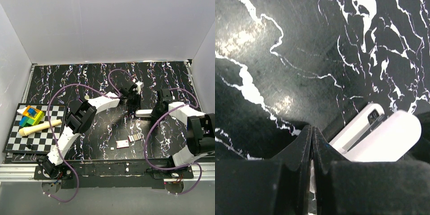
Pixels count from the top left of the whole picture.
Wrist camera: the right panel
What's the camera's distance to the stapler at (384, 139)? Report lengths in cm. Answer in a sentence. The camera is separated from the stapler at (384, 139) by 13.9 cm.
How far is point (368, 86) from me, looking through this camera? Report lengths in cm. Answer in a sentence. Along the camera's viewing axis, point (368, 86) is 18.1 cm out.
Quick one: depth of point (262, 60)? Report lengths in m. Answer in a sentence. The range from the camera to point (262, 60) is 0.122 m.
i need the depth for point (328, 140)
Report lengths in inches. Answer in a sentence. From where the picture was taken, point (328, 140) is about 6.5 in away.
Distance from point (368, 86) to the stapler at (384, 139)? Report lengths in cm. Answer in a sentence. Point (368, 86) lies at a distance from the stapler at (384, 139) of about 6.2 cm.
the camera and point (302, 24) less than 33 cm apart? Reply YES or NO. YES
